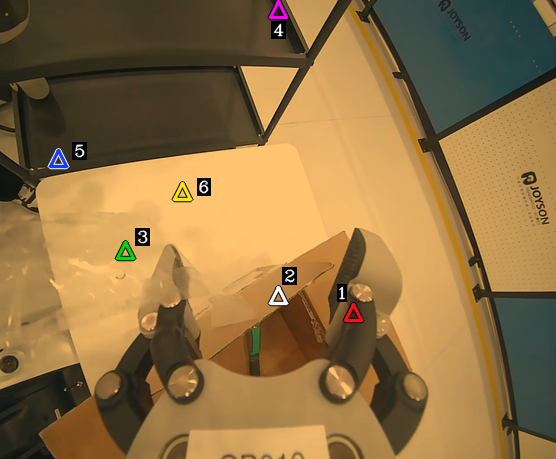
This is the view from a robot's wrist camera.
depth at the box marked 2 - 23.2 centimeters
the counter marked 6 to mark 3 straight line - 16.5 centimeters
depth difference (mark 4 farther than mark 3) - 12.3 centimeters
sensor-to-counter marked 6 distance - 47.3 centimeters
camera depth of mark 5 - 59.3 centimeters
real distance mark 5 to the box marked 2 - 78.7 centimeters
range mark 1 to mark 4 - 80.7 centimeters
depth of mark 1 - 7.8 centimeters
